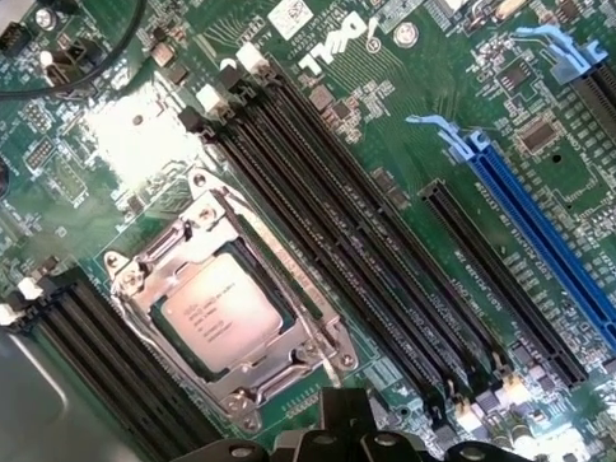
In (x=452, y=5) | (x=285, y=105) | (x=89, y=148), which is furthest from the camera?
(x=89, y=148)

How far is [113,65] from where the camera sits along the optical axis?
201 mm

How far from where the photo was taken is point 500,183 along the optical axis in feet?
0.559

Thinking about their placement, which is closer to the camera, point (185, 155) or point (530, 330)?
point (530, 330)

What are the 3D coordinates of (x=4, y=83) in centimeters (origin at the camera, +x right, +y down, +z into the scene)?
(-12.9, -6.3, 21.3)

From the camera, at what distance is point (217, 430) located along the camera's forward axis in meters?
0.227

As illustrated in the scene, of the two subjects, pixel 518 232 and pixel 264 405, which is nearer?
pixel 518 232

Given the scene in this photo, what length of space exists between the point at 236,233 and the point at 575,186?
0.124 metres

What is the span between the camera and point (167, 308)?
210 mm

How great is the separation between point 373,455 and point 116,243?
0.158 m

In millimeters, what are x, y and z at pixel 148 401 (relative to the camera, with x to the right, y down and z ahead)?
(-74, 79, 226)

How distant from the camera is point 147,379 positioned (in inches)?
8.86

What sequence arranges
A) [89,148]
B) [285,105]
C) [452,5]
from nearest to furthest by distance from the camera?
[452,5] → [285,105] → [89,148]

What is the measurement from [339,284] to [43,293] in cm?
12.5

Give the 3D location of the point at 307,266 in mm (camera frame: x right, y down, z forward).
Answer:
(0, 14, 199)

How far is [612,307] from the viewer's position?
171 millimetres

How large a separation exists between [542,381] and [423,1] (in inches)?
5.69

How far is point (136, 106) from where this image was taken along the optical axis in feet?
0.665

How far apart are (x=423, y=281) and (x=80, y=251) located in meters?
0.149

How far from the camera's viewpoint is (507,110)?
0.574 feet

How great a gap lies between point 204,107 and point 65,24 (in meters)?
0.076

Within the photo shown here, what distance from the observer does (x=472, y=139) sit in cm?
16.3
